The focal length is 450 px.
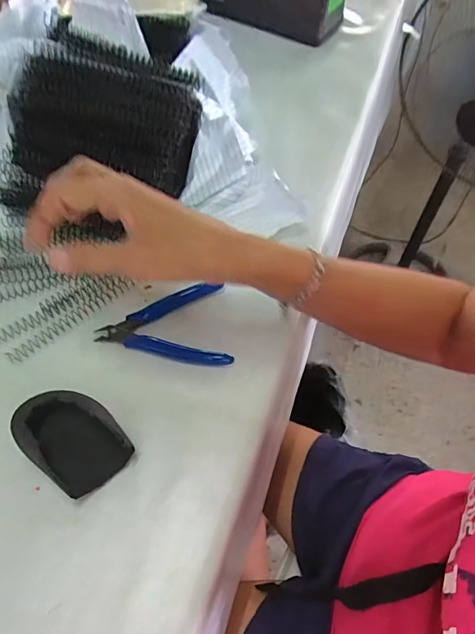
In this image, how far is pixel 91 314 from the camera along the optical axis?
0.420 m

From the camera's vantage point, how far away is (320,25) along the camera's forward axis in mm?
701

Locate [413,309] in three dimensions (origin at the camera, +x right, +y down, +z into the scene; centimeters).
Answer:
(14.9, 0.0, 38.7)

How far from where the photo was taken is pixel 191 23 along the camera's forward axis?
2.104 ft

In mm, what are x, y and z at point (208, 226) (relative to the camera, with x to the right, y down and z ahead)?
(-19, -54, 316)

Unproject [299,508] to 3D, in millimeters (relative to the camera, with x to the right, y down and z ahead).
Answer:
(74, 229, 491)

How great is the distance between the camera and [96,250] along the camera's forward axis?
313 mm

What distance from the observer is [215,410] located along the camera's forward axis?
36.6 cm

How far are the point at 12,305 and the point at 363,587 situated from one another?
39.7 cm

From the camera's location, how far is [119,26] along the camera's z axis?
1.749ft

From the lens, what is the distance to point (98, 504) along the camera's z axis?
315 millimetres

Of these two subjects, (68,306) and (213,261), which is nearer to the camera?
(213,261)

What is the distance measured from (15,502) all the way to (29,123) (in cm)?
35.2

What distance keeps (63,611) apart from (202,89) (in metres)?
0.513

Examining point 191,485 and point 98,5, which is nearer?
point 191,485

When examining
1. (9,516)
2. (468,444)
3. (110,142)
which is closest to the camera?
(9,516)

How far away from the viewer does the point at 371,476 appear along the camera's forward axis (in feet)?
1.603

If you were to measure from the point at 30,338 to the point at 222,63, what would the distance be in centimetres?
37.0

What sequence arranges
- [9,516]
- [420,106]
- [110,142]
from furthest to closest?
[420,106] > [110,142] > [9,516]

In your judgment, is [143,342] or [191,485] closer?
[191,485]

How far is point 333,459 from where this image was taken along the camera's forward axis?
1.733ft

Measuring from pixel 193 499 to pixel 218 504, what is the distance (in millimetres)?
19

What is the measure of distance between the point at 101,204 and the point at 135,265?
44 mm
